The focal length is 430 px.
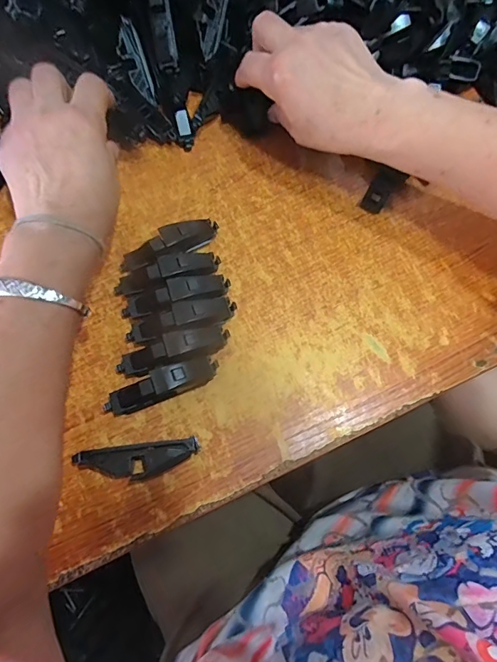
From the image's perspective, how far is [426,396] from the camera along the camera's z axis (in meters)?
0.317

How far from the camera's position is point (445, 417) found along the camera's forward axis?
1.908ft

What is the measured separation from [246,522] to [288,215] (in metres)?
0.296

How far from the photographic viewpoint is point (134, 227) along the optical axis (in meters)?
0.356

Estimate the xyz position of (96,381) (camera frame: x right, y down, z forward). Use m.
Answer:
(-0.111, 0.037, 0.312)

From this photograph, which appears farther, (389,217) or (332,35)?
(389,217)

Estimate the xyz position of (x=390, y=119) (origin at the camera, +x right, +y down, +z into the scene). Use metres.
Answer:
(0.097, -0.145, 0.292)

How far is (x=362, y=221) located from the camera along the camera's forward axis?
0.366 metres

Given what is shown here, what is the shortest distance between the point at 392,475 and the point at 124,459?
0.293 m

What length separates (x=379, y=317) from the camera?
0.337m

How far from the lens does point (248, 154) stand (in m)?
0.386

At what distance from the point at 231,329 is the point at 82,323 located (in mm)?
114

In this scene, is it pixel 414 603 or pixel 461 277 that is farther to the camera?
pixel 461 277

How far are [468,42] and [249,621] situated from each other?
0.550 meters

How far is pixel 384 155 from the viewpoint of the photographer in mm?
306

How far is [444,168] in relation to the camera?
0.289 meters

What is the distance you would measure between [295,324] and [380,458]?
0.213m

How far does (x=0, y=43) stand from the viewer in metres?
0.362

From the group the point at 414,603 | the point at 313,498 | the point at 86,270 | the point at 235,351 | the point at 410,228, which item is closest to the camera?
the point at 414,603

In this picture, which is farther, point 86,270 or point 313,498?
point 313,498

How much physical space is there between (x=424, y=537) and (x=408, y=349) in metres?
0.131

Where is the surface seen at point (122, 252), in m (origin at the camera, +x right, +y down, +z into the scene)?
(-0.103, -0.064, 0.348)

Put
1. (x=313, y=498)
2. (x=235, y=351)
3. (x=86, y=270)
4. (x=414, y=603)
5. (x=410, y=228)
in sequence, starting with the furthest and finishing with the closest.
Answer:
1. (x=313, y=498)
2. (x=410, y=228)
3. (x=235, y=351)
4. (x=86, y=270)
5. (x=414, y=603)
